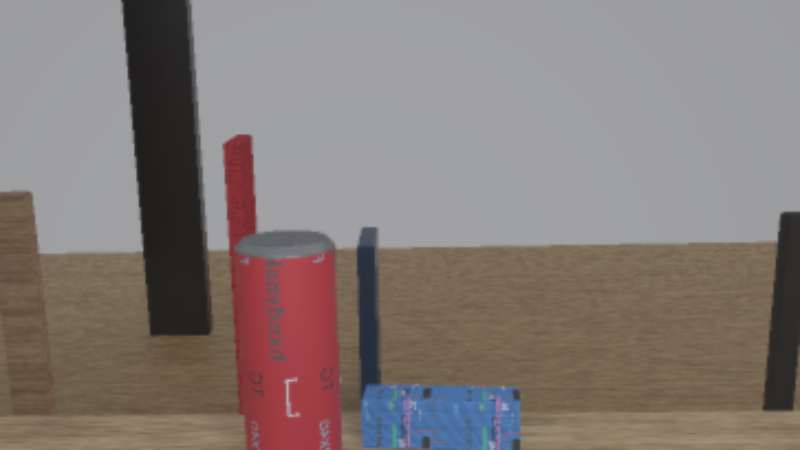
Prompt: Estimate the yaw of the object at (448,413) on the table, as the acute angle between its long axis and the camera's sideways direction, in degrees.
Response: 5 degrees

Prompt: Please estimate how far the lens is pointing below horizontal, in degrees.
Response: 11 degrees

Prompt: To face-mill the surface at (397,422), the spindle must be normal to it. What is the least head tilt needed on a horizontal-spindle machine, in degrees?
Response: 0 degrees

